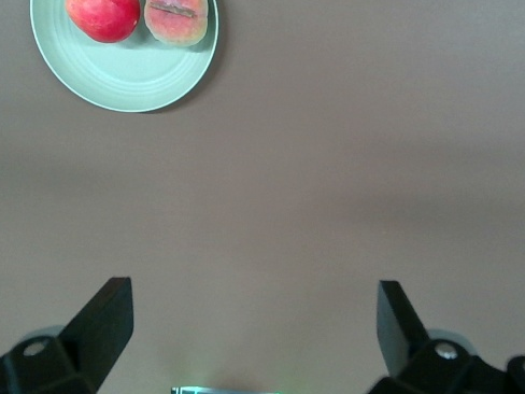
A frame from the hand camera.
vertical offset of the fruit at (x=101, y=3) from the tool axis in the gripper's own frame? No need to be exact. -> up: 17 centimeters
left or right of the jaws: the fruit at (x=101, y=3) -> left
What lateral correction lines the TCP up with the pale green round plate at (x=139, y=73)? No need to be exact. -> left: 18 centimeters
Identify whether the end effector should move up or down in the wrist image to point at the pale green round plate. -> up
